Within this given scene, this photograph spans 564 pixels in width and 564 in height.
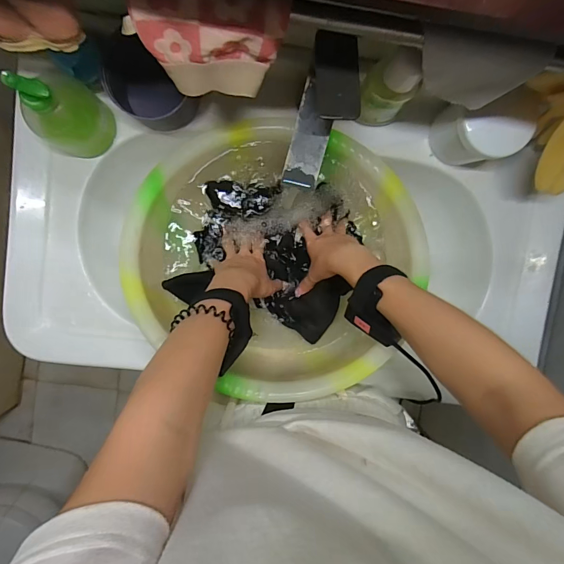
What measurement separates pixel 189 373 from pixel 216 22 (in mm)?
278

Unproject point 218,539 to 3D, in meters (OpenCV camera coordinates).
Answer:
(-0.035, 0.139, 0.201)

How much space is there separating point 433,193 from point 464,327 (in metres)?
0.311

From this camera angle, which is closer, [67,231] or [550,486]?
[550,486]

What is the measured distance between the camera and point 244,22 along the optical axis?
0.295m

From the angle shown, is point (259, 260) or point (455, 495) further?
point (259, 260)

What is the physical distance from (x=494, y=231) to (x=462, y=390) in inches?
13.88

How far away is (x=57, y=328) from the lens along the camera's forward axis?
553 millimetres

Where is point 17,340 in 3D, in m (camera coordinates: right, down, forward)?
(-0.380, 0.085, 0.535)

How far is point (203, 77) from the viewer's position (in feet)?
1.118

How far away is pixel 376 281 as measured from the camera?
401 millimetres

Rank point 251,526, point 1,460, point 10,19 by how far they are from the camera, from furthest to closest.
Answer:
point 1,460 > point 10,19 > point 251,526

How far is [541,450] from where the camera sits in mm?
230

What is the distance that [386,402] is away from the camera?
1.589ft

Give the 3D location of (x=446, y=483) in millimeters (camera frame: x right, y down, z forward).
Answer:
(101, 124, 228)

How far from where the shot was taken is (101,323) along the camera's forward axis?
563 millimetres

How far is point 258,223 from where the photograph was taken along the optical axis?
546 millimetres

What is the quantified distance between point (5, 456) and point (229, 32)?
1.607 metres

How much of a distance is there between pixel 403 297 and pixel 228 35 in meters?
0.284

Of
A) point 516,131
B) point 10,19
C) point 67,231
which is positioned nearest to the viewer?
point 10,19

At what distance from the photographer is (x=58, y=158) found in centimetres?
51.3

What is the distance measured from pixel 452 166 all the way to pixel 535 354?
0.319 metres
